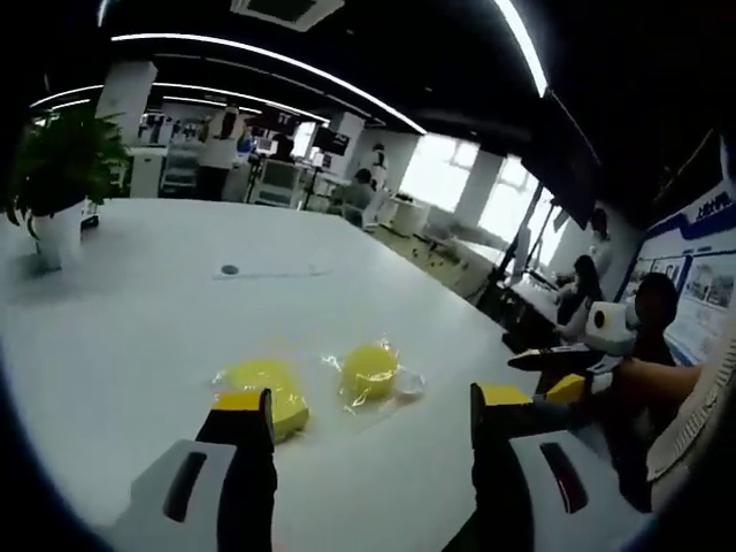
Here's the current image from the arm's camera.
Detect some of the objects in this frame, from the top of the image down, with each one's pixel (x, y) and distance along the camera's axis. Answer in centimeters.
- computer monitor: [278, 121]; 272.8 cm
- computer monitor: [328, 140]; 330.9 cm
- computer monitor: [265, 146]; 284.6 cm
- office chair: [277, 184]; 241.3 cm
- office chair: [355, 216]; 302.8 cm
- yellow wrapped package: [369, 372]; 31.6 cm
- yellow wrapped package: [290, 412]; 21.5 cm

